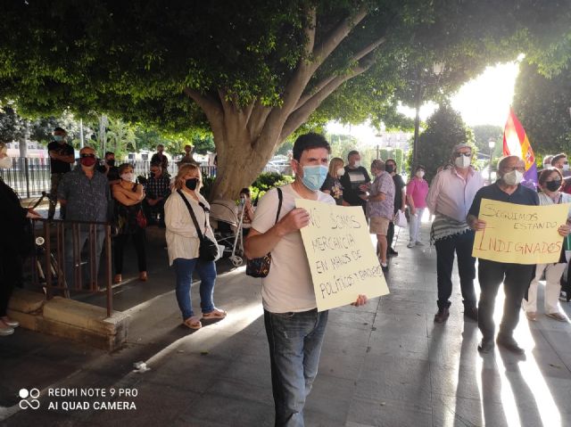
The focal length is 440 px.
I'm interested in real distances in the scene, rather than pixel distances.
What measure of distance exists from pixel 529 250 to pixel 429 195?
1.37m

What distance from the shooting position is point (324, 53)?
914 cm

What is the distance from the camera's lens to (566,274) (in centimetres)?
690

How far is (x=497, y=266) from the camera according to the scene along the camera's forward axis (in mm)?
4309

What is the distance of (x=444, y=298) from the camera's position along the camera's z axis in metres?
5.25

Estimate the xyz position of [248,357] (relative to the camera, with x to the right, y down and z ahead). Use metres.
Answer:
(-0.35, 1.34, 4.12)

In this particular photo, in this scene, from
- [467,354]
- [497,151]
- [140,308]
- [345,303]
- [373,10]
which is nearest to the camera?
[345,303]

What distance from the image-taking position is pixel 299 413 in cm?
248

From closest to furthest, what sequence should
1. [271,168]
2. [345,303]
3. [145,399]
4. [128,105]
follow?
[345,303], [145,399], [128,105], [271,168]

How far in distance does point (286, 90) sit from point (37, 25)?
500 centimetres

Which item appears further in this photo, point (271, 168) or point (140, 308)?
point (271, 168)

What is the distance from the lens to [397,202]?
9188 millimetres

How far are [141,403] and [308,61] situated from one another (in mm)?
7250

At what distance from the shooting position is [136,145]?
48.4 metres

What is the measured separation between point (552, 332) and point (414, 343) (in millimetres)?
1691

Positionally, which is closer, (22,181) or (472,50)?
(472,50)

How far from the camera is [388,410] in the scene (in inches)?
129

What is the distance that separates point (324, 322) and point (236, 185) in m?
8.18

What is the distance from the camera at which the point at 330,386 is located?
11.9 ft

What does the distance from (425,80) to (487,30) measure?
291 inches

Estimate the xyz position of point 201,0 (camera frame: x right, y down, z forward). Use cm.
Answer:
(-130, -330, 683)

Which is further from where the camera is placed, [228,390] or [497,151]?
[497,151]

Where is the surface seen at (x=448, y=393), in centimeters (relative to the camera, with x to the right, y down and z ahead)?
(131, 145, 354)
